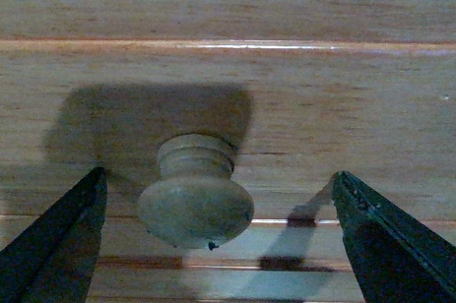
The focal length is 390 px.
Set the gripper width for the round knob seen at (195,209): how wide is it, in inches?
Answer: 0.8 inches
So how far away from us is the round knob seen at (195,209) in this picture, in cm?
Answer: 7.7 centimeters
